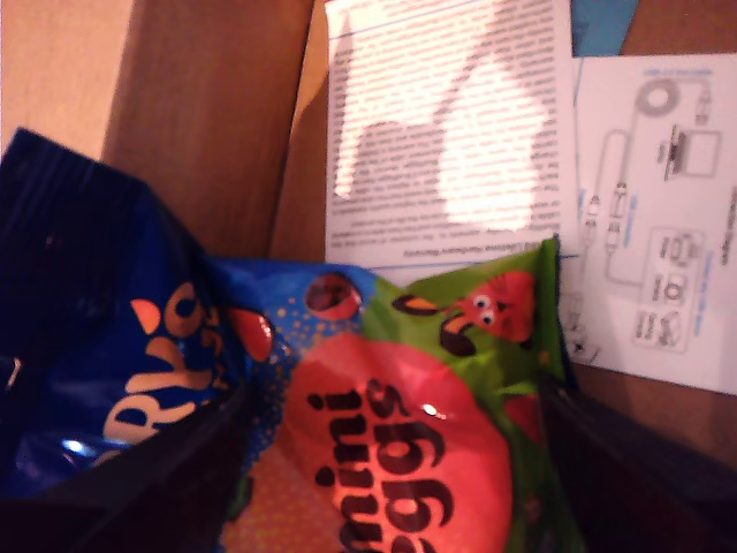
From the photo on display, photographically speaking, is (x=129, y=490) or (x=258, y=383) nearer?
(x=129, y=490)

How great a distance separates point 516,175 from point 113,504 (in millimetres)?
118

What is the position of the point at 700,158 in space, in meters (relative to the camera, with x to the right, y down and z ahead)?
(0.077, -0.030, 0.125)

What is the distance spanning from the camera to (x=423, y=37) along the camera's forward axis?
15.8 centimetres

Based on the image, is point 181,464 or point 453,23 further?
point 453,23

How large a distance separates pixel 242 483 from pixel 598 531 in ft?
0.250

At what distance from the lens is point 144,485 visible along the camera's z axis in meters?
0.085

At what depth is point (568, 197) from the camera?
0.136m

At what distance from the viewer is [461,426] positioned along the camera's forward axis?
0.115 m

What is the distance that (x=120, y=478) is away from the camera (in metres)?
0.087

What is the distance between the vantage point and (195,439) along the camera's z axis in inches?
4.00

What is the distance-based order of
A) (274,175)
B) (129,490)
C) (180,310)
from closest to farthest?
(129,490) < (180,310) < (274,175)

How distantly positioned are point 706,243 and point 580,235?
27mm

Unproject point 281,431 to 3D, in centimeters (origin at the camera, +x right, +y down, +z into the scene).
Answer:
(-2.2, 3.4, 12.1)

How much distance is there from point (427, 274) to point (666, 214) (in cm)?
6.1

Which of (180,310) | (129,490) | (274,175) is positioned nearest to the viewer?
(129,490)

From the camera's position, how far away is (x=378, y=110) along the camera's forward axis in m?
0.161

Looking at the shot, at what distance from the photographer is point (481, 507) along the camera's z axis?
112mm

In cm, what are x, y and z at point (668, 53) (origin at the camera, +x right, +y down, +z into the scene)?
(7.3, -5.7, 13.0)

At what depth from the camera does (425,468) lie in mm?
114

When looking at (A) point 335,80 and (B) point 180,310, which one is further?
(A) point 335,80

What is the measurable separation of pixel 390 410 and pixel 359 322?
0.83 inches
